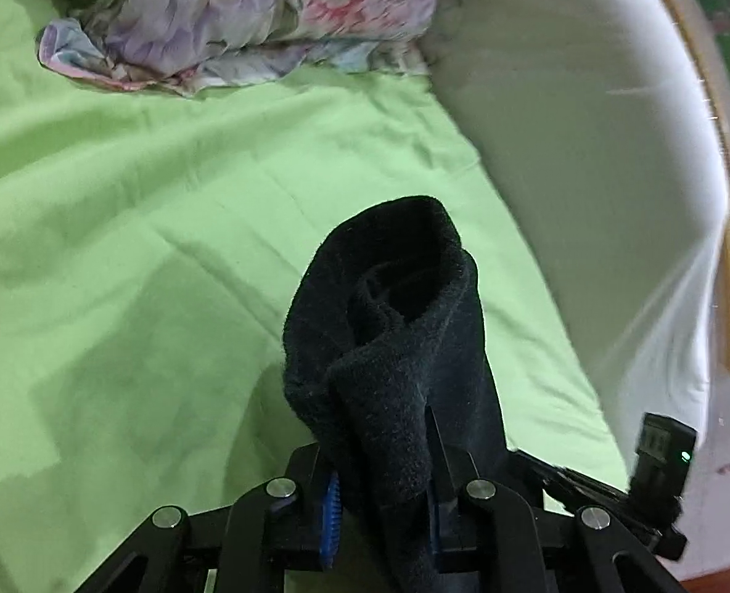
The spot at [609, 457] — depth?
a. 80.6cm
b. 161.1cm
a

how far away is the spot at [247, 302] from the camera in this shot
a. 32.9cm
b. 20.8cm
b

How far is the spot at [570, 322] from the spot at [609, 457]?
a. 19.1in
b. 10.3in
a

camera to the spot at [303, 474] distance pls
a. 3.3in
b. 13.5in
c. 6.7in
a

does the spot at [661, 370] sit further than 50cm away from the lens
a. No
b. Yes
b

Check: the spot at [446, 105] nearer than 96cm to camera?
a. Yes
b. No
a

